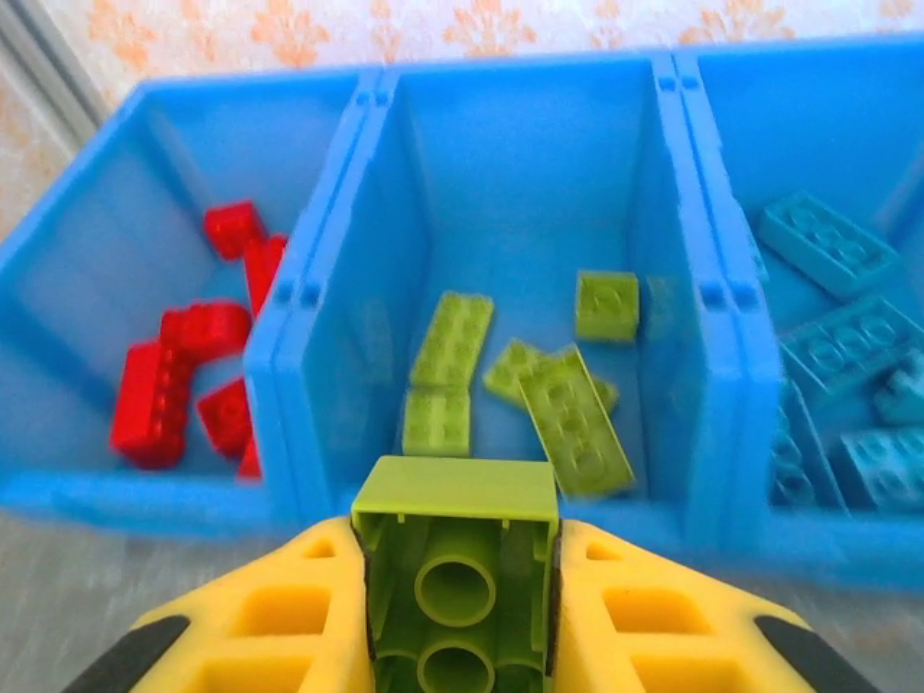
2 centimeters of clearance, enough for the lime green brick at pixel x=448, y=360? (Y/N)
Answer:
N
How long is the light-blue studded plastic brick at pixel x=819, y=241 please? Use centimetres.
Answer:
7.1 centimeters
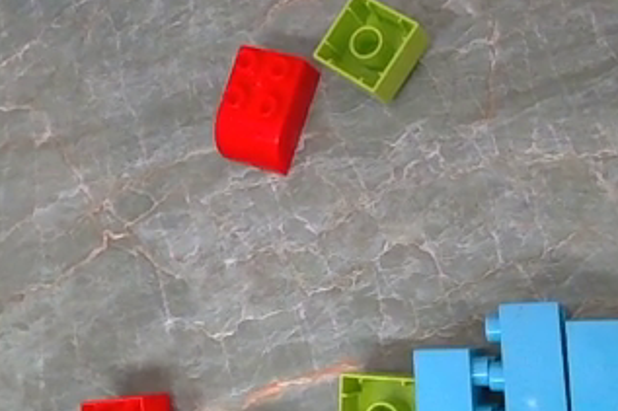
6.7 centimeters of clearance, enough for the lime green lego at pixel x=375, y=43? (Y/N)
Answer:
Y
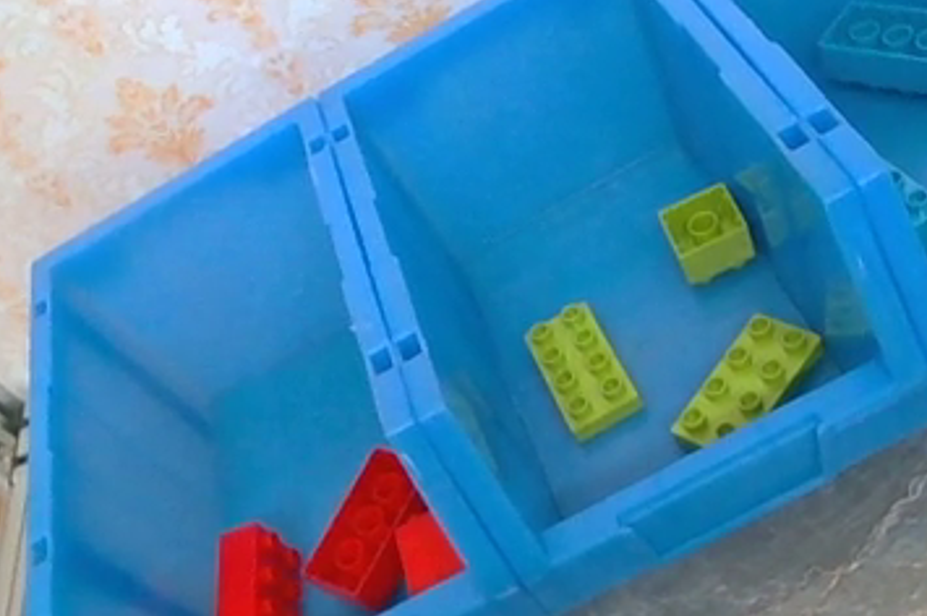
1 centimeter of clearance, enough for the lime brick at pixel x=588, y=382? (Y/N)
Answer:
N
